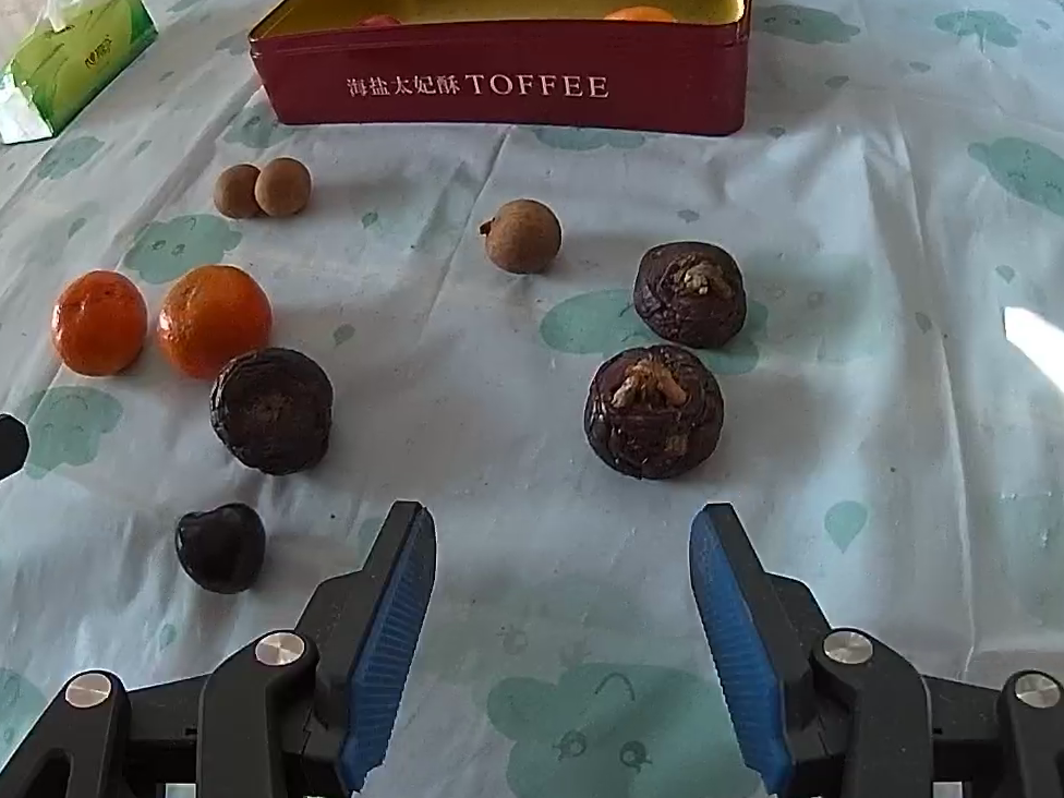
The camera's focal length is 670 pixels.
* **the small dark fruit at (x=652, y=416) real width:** 3.6 centimetres.
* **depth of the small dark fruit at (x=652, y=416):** 16.7 centimetres.
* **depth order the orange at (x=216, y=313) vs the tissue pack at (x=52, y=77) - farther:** The tissue pack.
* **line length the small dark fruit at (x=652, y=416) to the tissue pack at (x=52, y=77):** 48.0 centimetres.
